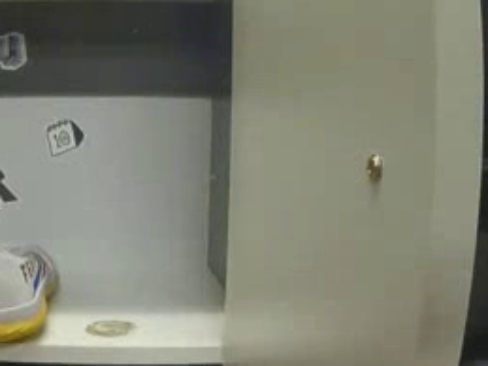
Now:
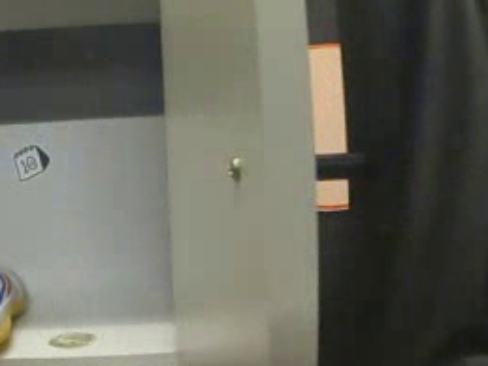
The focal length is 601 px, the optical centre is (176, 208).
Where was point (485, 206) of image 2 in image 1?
out of view
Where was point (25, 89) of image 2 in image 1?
[63, 62]
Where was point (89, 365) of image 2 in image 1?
[129, 355]
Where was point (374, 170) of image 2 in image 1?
hidden
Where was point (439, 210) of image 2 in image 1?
hidden
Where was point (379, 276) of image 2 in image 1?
hidden
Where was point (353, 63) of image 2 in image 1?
hidden
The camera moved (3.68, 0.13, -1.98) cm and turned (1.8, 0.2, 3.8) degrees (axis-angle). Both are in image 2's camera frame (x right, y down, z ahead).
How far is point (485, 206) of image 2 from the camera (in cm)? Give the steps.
Match in image 1: out of view, so can't triangulate
Depth ~ 101.6 cm
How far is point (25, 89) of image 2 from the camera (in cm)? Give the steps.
Match in image 1: (63, 62)
Lens distortion: too large to triangulate
Depth ~ 65.6 cm
